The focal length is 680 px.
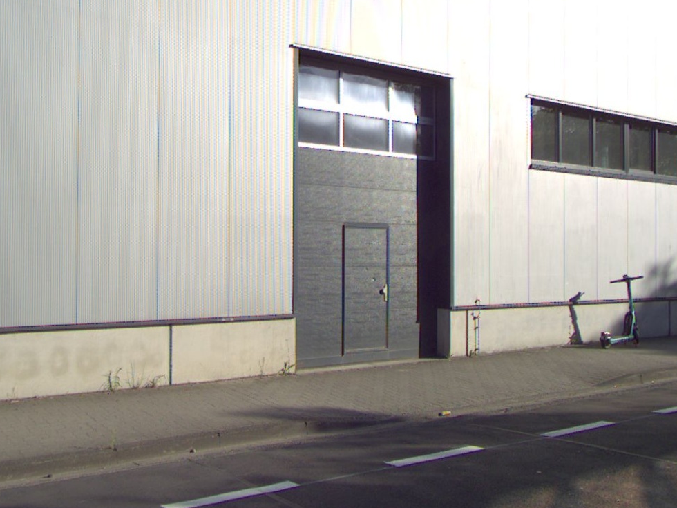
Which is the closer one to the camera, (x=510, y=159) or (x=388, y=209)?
(x=388, y=209)

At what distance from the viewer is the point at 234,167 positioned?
8.61m

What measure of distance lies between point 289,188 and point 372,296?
7.83ft

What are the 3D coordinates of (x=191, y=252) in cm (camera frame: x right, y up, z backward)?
(-180, 2, -819)

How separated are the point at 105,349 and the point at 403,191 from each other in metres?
5.47

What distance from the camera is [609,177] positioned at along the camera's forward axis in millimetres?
14150

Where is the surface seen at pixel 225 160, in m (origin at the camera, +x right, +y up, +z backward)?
(-1.43, 1.14, -8.54)

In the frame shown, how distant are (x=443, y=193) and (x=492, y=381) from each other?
10.3 ft

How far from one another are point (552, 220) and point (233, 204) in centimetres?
673

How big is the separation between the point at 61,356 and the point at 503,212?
25.5 feet

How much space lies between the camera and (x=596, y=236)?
45.5ft

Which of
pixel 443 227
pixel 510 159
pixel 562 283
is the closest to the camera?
pixel 443 227

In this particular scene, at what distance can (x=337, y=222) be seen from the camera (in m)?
10.1

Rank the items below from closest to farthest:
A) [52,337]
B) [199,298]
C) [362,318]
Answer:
[52,337] → [199,298] → [362,318]

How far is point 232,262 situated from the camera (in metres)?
8.53

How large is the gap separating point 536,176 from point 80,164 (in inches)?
324

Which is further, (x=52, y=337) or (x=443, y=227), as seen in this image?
(x=443, y=227)

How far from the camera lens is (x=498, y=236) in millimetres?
11997

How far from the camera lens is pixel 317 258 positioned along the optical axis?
32.3 feet

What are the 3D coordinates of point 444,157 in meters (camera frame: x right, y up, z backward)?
(1.62, 1.45, -11.18)

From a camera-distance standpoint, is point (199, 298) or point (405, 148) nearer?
point (199, 298)

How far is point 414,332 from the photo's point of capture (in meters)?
11.1

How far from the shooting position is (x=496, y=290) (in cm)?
1202
